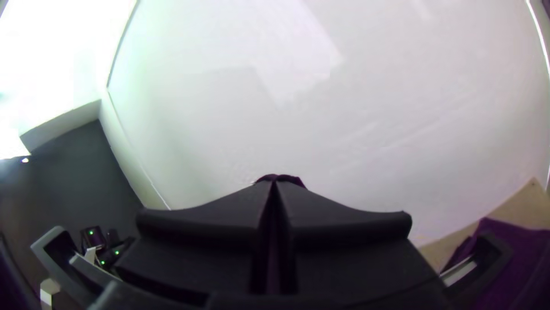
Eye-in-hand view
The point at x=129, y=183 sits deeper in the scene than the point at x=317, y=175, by 30.2 inches.
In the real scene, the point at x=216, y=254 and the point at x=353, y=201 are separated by 20.8 inches, point to point.
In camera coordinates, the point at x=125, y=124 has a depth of 36.7 inches.
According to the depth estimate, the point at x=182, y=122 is 26.3 inches from the camera.
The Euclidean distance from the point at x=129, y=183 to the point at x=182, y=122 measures 45.8 inches.
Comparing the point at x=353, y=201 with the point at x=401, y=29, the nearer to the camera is the point at x=401, y=29.
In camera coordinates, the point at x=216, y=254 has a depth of 1.4 inches.
